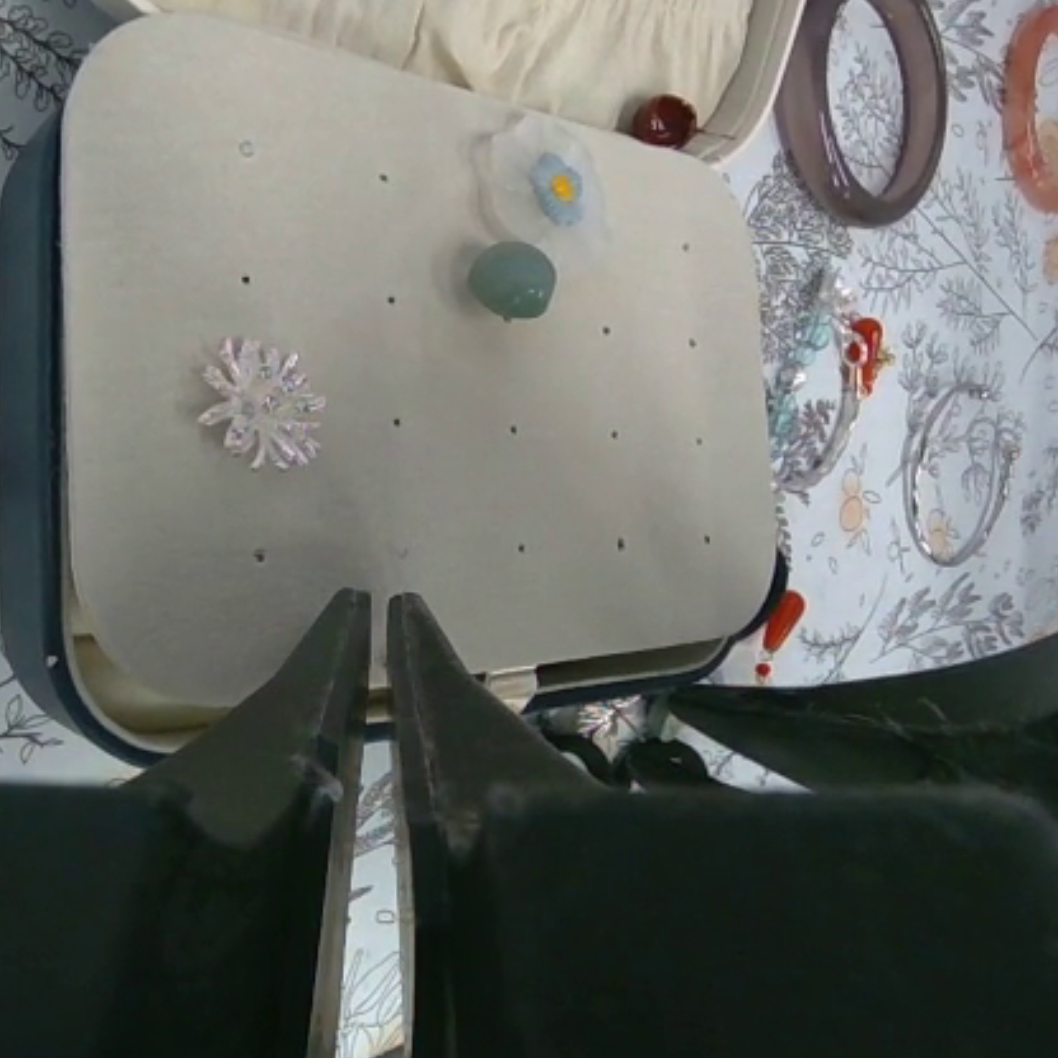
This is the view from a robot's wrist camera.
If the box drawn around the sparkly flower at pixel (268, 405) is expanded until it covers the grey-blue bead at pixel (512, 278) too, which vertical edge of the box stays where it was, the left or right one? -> left
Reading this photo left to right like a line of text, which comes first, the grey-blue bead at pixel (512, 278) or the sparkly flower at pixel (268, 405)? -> the sparkly flower
